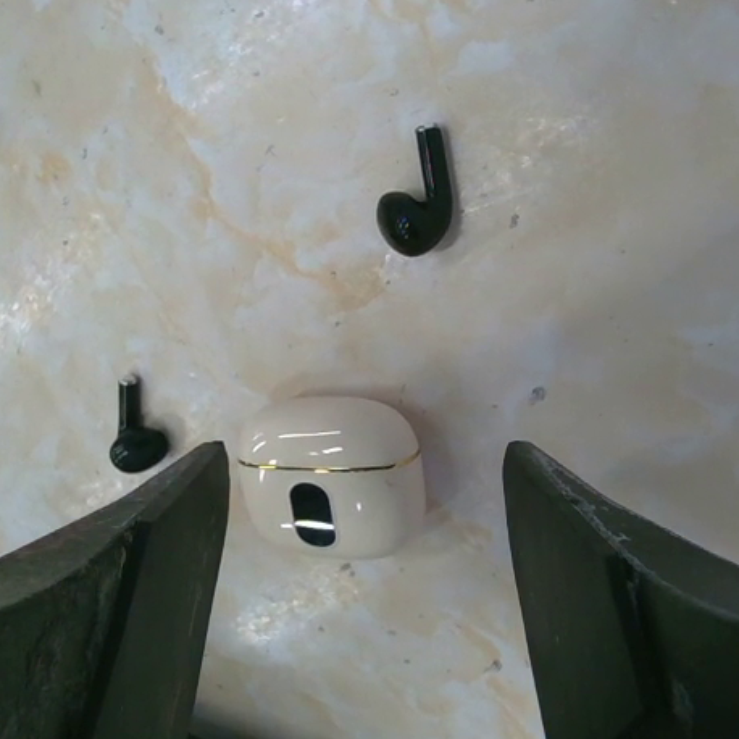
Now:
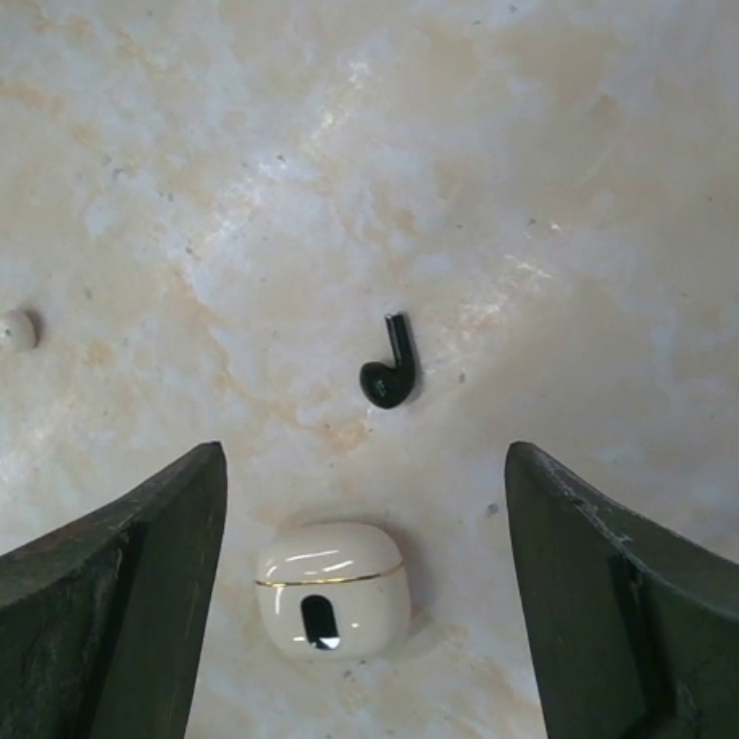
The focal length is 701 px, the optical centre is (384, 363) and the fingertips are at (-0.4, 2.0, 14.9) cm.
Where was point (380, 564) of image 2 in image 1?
[390, 455]
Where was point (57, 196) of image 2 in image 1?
out of view
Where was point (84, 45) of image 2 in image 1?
out of view
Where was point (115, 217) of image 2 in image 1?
out of view
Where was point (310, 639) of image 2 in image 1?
[300, 532]
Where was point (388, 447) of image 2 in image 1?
[409, 306]
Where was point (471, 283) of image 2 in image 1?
[540, 85]
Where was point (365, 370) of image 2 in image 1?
[385, 203]
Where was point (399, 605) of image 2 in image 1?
[411, 501]
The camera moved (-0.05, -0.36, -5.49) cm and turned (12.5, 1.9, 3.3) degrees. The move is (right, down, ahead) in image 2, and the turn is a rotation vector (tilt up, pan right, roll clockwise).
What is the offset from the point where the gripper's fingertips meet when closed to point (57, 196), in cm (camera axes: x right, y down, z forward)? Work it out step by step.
In image 1: out of view, so can't triangulate
Depth ≈ 28.8 cm
Right of the camera ≈ -13.6 cm
Down from the camera ≈ -6.9 cm
From the fingertips = (right, down, depth) - fingertips = (-13.6, -6.9, 28.8) - (-0.4, 2.0, 14.9) = (-13.2, -8.9, 13.9) cm
Between the fingers? no
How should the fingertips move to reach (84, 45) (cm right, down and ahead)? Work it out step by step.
In image 1: out of view, so can't triangulate
Depth ≈ 27.8 cm
Right of the camera = (x - centre x) · depth / focal length = (84 - 384) · 27.8 / 701 = -11.9 cm
Down from the camera = (y - centre y) · depth / focal length = (45 - 363) · 27.8 / 701 = -12.6 cm
From the fingertips = (right, down, depth) - fingertips = (-11.9, -12.6, 27.8) - (-0.4, 2.0, 14.9) = (-11.5, -14.6, 12.9) cm
Between the fingers? no
